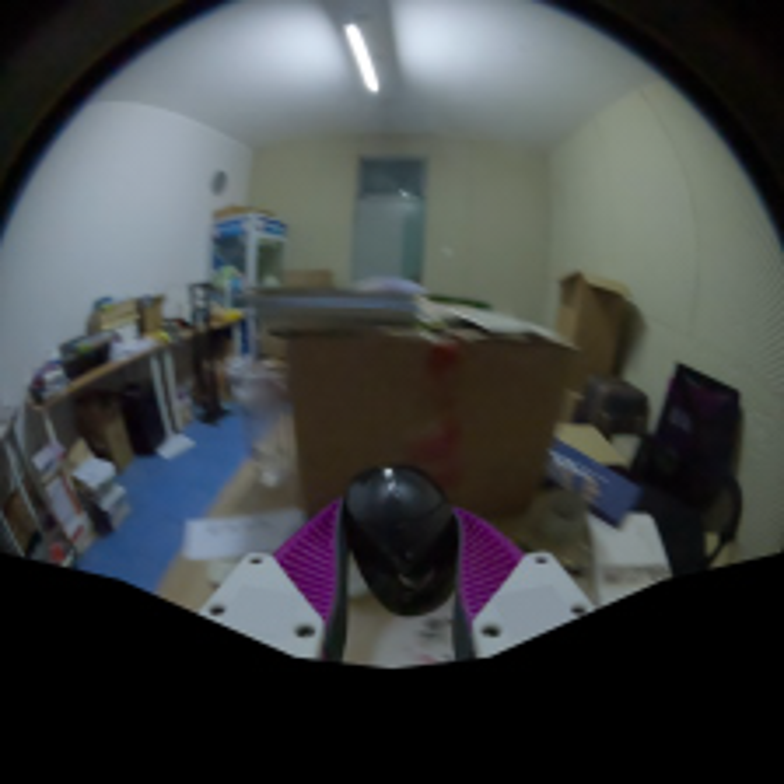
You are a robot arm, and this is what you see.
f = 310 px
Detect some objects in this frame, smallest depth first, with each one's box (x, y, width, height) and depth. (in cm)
- white paper sheet: [368, 598, 87, 70]; 27.3 cm
- large cardboard box: [287, 329, 287, 189]; 41.5 cm
- white paper sheet: [182, 508, 122, 52]; 43.3 cm
- blue box: [546, 441, 94, 84]; 49.1 cm
- clear plastic bag: [228, 357, 66, 129]; 49.7 cm
- large cardboard box: [556, 273, 74, 119]; 171.7 cm

